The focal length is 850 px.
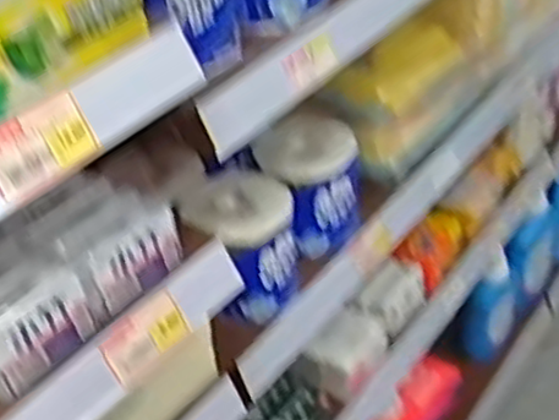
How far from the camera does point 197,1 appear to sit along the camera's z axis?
2.077 feet

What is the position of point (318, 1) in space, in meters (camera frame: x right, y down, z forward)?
(0.034, -0.180, 0.742)

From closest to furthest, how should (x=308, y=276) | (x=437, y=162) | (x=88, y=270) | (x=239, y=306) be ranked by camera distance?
(x=88, y=270) → (x=239, y=306) → (x=308, y=276) → (x=437, y=162)

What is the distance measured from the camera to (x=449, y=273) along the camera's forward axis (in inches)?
48.86

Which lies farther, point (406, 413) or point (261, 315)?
point (406, 413)

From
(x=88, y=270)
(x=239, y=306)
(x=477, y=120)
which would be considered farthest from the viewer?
(x=477, y=120)

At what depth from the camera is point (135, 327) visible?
0.604 m

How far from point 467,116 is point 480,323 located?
0.514 metres

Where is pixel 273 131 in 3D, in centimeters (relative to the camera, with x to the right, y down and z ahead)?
(-0.6, -8.2, 89.6)

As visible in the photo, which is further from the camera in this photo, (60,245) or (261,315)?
(261,315)

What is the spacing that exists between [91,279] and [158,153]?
328mm

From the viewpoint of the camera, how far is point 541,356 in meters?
1.560

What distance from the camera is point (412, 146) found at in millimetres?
980

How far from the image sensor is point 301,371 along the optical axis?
1039 mm

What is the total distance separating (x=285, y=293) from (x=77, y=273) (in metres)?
0.315

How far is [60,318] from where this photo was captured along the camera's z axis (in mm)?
555

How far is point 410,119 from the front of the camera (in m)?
0.966

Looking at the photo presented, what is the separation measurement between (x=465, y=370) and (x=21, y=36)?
1.213m

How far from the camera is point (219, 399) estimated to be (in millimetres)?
772

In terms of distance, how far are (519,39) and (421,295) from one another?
1.241 ft

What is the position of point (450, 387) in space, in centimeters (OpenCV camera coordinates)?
(28.4, 29.4, 139.4)

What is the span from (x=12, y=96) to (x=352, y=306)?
725mm

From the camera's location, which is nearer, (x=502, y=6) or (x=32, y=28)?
(x=32, y=28)
